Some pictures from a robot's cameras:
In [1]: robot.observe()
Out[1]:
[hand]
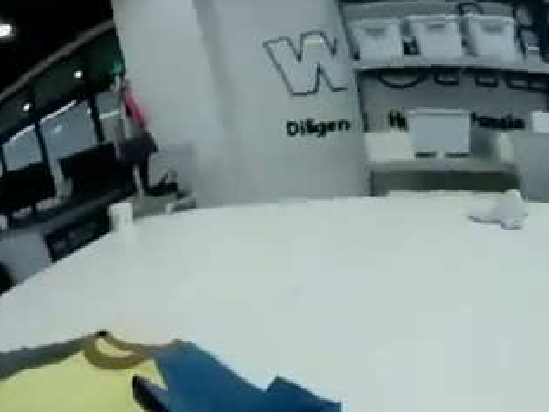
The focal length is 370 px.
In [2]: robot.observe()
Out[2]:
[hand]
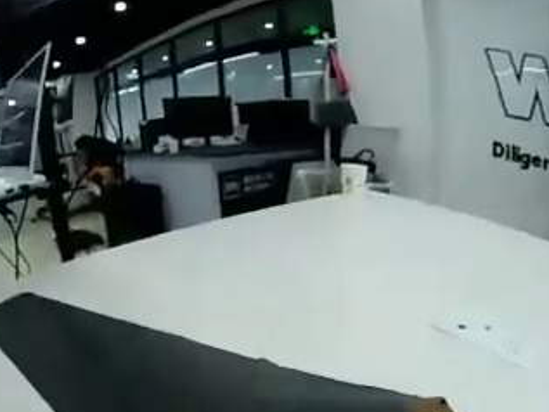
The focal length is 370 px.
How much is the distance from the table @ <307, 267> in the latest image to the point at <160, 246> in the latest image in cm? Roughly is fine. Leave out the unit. 23
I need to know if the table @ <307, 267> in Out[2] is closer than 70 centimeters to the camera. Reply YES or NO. YES.
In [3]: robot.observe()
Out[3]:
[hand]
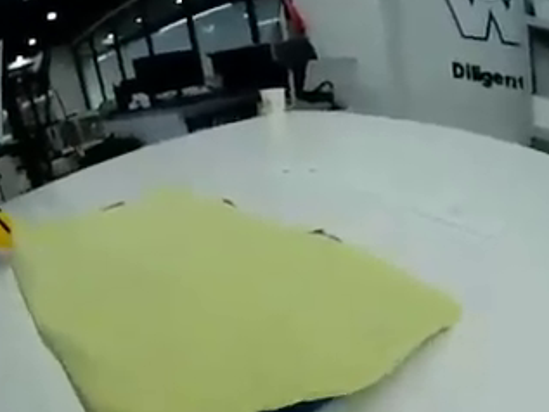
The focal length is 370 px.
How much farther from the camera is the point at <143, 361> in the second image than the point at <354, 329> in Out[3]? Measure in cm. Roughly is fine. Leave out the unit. 8
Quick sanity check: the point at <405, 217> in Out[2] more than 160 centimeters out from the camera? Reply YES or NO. NO.
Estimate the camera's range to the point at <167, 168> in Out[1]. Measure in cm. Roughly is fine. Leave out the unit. 256
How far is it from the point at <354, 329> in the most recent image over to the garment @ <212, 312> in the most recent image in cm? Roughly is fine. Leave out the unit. 8
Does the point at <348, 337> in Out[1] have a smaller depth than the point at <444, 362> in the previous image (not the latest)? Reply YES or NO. NO.
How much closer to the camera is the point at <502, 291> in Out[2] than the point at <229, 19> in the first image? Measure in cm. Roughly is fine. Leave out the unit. 216
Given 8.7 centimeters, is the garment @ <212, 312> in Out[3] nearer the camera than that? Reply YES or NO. NO.
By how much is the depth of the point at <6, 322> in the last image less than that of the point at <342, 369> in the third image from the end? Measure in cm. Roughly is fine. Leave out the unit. 9
